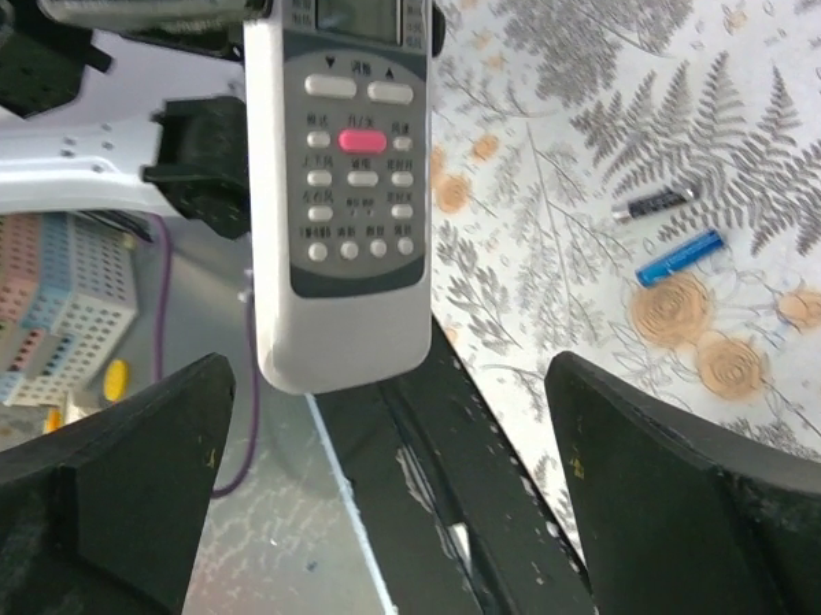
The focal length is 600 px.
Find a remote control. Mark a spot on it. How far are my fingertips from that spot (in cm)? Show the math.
Where the fingertips would meet: pixel (388, 366), depth ≈ 14.9 cm
Remote control: pixel (340, 43), depth ≈ 15.0 cm
Forward = object depth - fingertip depth = 15.0 - 14.9 = 0.1 cm
Right of the fingertips ≈ -1.2 cm
Down from the fingertips ≈ -8.2 cm
Straight-line distance = sqrt(forward^2 + right^2 + down^2) = sqrt(0.1^2 + (-1.2)^2 + (-8.2)^2) = 8.3 cm
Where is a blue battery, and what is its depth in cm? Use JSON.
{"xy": [703, 244], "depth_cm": 28.6}
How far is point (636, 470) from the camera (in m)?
0.096
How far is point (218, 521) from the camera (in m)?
0.509
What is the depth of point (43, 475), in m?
0.074
